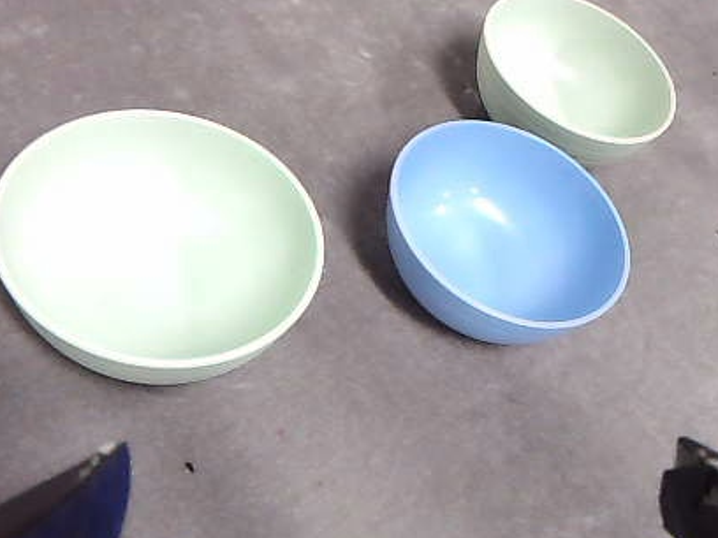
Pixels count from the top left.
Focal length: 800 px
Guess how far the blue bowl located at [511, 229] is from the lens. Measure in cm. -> about 47.6cm
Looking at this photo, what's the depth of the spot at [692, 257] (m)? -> about 0.530m
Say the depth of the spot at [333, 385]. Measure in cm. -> about 39.6cm
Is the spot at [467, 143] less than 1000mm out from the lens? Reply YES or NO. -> YES
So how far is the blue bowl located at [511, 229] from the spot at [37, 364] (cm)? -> about 26.8cm
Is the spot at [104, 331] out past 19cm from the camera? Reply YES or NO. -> YES
